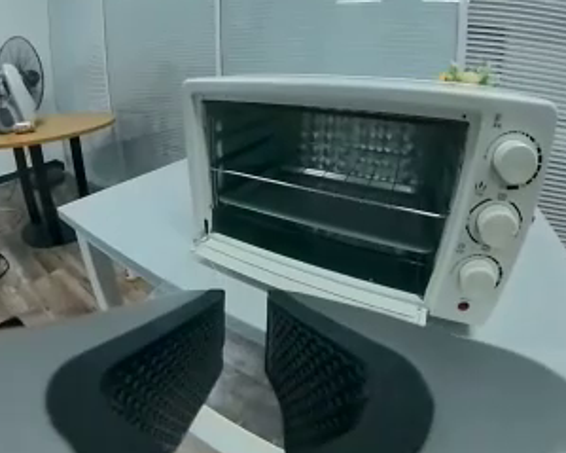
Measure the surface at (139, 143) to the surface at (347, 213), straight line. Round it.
Straight line: 1.84 meters.
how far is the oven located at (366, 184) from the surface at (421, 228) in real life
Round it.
They're about 0.18 meters apart.
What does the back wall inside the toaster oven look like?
It has a shiny, bumpy pattern of repeated dimples.
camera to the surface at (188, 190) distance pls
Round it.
The depth is 0.65 meters.
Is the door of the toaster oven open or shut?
The toaster oven's door is open, folded down at the front.
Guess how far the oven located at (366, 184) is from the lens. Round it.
0.53 meters or so.
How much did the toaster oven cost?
Can't tell from the photo.
